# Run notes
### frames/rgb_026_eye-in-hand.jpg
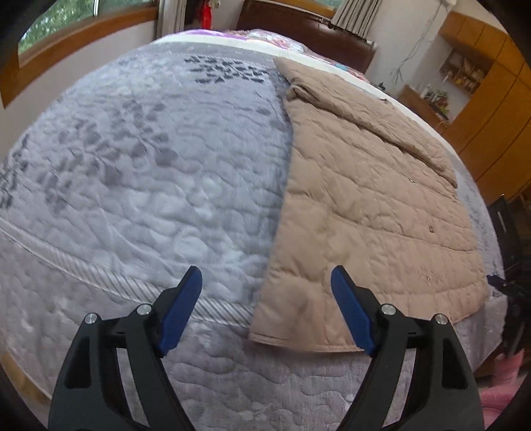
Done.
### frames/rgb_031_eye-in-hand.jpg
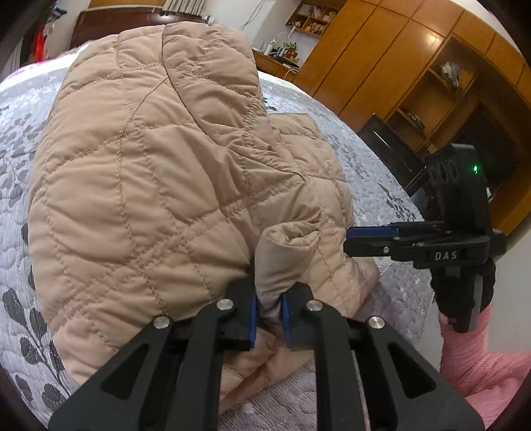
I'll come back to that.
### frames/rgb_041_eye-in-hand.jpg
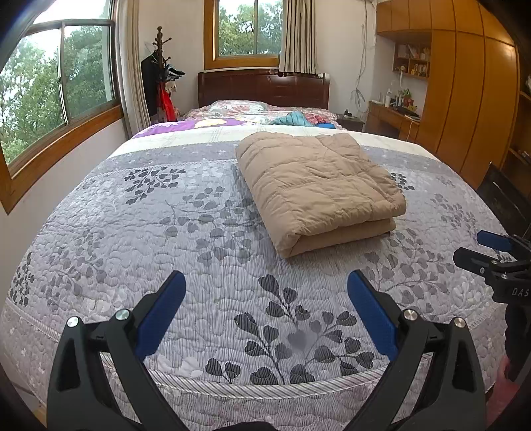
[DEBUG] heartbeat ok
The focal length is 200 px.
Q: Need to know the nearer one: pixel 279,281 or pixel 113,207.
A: Pixel 279,281.
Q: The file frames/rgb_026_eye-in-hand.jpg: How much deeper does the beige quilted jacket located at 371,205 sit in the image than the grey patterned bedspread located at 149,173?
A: Roughly 32 mm.
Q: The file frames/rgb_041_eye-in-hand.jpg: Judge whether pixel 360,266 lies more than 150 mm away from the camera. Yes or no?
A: Yes.
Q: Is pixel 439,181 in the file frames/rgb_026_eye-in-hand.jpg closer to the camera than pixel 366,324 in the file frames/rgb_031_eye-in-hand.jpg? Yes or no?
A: No.
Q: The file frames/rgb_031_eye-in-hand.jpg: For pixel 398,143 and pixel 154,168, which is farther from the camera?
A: Pixel 398,143.
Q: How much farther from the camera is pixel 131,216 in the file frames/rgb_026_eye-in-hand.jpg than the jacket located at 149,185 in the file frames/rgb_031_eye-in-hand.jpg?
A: 51 mm.
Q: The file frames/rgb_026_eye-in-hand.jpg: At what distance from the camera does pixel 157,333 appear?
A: Roughly 58 mm.
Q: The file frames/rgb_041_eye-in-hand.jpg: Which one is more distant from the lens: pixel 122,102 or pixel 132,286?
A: Pixel 122,102.
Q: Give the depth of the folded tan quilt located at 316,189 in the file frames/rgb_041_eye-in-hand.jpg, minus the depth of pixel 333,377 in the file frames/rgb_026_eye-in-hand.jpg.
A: 149 mm.
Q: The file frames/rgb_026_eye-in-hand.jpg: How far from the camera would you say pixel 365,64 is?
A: Roughly 1888 mm.
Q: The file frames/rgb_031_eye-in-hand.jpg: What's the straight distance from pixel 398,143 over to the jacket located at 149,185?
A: Roughly 1264 mm.
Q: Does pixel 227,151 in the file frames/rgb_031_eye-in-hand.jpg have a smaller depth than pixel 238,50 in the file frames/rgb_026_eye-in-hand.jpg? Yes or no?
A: Yes.
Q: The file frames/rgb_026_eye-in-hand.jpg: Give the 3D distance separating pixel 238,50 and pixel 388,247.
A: Roughly 580 mm.
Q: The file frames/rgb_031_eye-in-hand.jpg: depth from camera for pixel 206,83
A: Roughly 129 mm.
